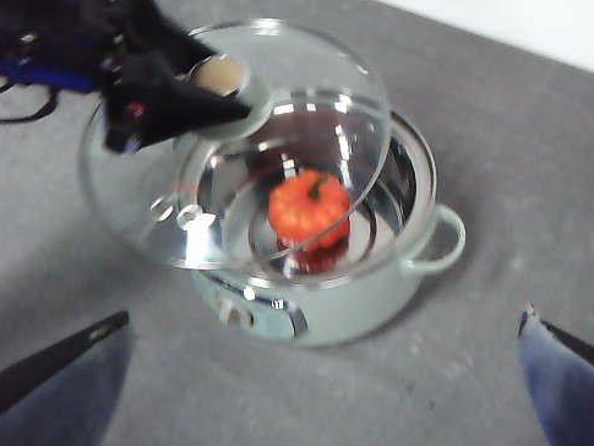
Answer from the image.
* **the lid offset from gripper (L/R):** 127 millimeters to the left
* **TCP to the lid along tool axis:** 359 millimeters
